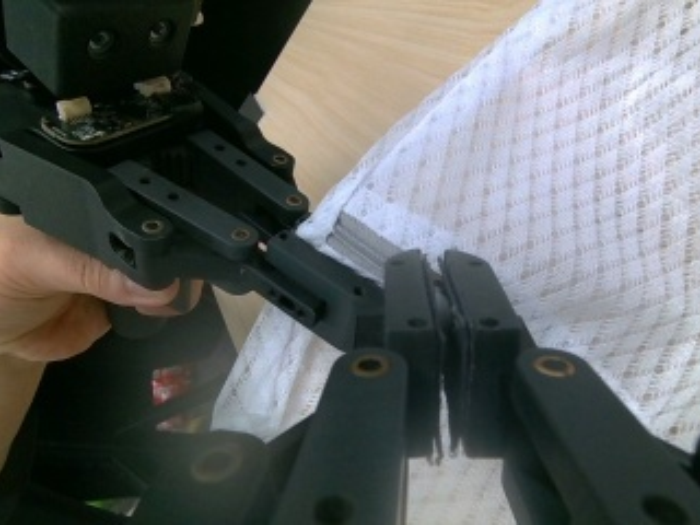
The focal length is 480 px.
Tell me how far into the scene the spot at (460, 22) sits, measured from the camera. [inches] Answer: 9.1
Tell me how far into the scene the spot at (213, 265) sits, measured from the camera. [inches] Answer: 5.2
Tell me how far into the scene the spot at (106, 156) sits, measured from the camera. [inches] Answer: 5.7
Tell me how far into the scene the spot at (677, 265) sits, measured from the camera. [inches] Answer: 4.7
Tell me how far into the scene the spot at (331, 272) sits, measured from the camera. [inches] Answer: 5.0
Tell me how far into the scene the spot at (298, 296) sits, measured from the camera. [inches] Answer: 5.1
